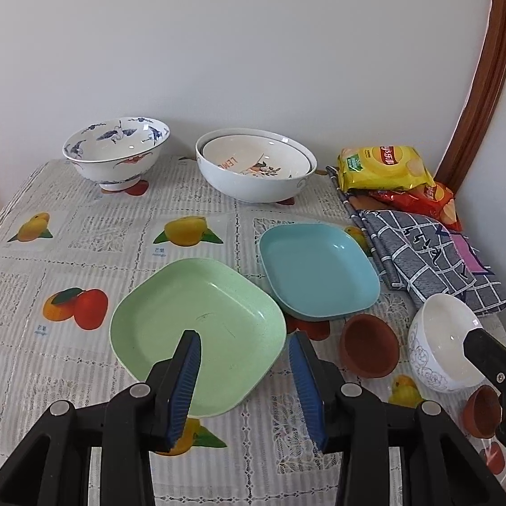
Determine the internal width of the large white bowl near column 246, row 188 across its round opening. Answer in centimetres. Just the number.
18.8
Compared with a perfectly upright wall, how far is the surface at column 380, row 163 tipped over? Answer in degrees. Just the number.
59
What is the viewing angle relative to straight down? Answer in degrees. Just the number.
45
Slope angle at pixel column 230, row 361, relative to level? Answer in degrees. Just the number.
6
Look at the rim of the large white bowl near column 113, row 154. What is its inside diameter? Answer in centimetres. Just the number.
16.5
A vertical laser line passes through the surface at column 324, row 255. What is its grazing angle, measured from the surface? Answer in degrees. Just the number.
82
